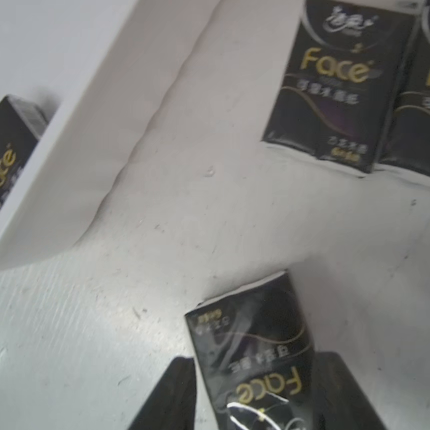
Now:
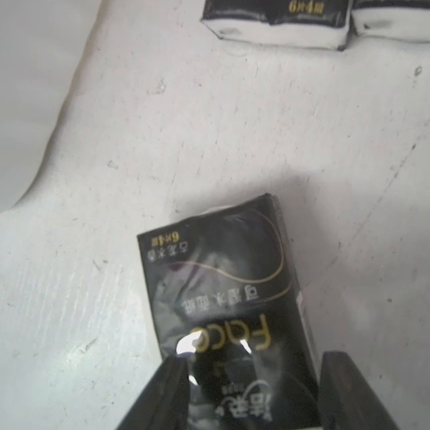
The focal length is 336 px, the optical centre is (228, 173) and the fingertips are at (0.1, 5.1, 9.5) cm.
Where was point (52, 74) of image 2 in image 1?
[118, 150]
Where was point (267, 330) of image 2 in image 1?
[298, 378]
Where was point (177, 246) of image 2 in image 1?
[220, 321]
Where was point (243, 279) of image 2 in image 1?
[276, 341]
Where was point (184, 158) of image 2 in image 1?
[225, 235]
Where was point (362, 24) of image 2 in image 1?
[380, 167]
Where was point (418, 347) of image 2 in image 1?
[397, 406]
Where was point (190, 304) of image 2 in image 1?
[235, 365]
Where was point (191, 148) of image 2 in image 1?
[232, 228]
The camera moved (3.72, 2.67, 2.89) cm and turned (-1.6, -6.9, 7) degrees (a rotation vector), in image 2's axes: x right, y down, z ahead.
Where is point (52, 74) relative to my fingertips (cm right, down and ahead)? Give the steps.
In image 1: (118, 150)
Lens distortion: small
Without the rotation = (118, 150) rotated by (1.6, 6.9, -7) degrees = (159, 152)
Shift in x = 159 - 52 = 107 px
Pixels from centre = 159 - 228 = -69 px
Depth = (focal length * move right - pixels from centre * move ahead) / shift = (336 * 3.72 - (-69) * 2.89) / 107 = (1249.92 - (-199.41)) / 107 = 1449.33 / 107 = 13.5 cm
Right of the camera ~ -7.1 cm
Down from the camera ~ -3.8 cm
Offset = (right, down, depth) - fingertips = (-7.1, -3.8, 13.5) - (0.1, 5.1, 9.5) = (-7.2, -8.9, 4.0) cm
Between the fingers? no
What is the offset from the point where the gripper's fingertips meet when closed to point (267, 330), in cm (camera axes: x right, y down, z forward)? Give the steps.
In image 1: (298, 378)
Lens distortion: small
Without the rotation = (298, 378) rotated by (1.6, 6.9, -7) degrees = (365, 360)
Shift in x = 365 - 267 = 98 px
Pixels from centre = 365 - 228 = 137 px
Depth = (focal length * move right - pixels from centre * move ahead) / shift = (336 * 3.72 - 137 * 2.89) / 98 = (1249.92 - 395.93) / 98 = 853.99 / 98 = 8.7 cm
Right of the camera ~ 1.0 cm
Down from the camera ~ 3.8 cm
Offset = (right, down, depth) - fingertips = (1.0, 3.8, 8.7) - (0.1, 5.1, 9.5) = (0.9, -1.3, -0.8) cm
Between the fingers? maybe
